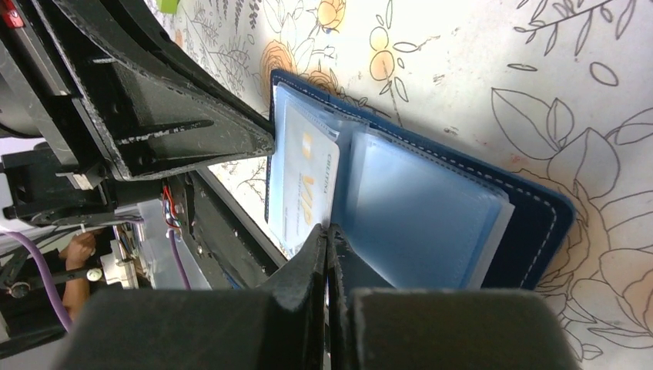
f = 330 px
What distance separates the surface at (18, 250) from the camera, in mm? 628 millimetres
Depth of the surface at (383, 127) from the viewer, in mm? 131 millimetres
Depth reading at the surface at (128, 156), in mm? 175 millimetres
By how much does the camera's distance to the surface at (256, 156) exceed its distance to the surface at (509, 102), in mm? 90 millimetres
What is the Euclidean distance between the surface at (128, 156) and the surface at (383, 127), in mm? 134 millimetres
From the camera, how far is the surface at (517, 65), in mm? 92 millimetres
